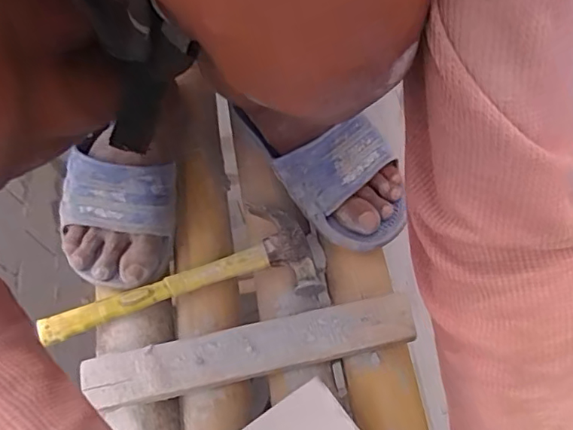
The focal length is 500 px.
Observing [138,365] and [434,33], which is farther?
[138,365]

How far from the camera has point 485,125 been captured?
193 mm

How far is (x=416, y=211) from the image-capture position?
0.250 m

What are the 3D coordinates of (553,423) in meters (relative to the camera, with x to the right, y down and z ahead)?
(0.135, 0.106, 0.235)

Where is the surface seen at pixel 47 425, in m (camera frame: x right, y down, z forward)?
(-0.103, 0.092, 0.221)

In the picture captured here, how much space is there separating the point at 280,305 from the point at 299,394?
0.126 metres

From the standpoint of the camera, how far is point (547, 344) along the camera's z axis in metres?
0.230

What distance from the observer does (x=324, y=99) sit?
19.9 centimetres

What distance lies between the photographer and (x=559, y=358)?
0.229 m

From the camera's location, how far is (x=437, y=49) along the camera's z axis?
0.191 metres

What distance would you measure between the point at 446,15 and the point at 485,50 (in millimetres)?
19

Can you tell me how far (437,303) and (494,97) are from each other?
0.118 meters

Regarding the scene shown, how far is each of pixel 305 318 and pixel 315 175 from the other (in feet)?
0.472

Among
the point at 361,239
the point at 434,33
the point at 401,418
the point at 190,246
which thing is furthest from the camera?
the point at 190,246

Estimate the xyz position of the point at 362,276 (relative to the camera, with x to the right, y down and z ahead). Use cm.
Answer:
(7.7, 6.2, 49.4)

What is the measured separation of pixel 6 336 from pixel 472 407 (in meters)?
0.241

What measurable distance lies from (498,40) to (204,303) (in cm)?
39.3

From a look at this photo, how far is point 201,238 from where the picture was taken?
1.814 ft

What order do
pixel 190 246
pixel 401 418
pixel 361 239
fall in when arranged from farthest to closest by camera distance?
pixel 190 246, pixel 361 239, pixel 401 418

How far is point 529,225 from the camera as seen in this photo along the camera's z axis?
0.211m

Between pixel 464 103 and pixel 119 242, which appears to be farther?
pixel 119 242

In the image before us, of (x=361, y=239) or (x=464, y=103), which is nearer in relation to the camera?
(x=464, y=103)

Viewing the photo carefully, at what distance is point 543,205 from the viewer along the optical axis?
20.2 cm
